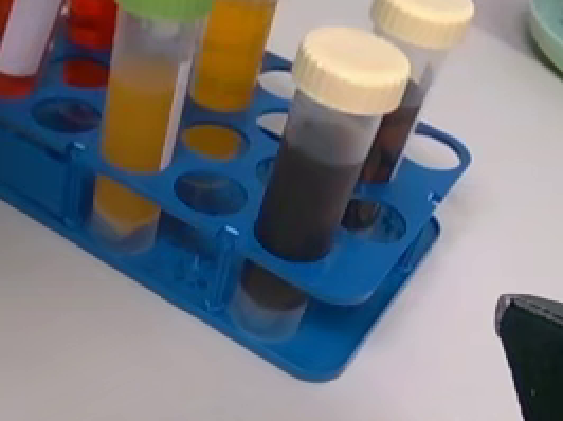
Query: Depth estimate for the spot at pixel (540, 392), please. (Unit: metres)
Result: The depth is 0.096 metres.
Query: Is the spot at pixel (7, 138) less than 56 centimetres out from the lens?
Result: yes
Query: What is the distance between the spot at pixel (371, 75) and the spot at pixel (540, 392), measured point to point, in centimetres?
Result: The distance is about 17.8 centimetres.
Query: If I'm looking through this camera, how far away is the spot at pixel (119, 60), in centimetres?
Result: 29.4 centimetres.
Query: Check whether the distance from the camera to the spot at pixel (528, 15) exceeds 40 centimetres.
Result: yes
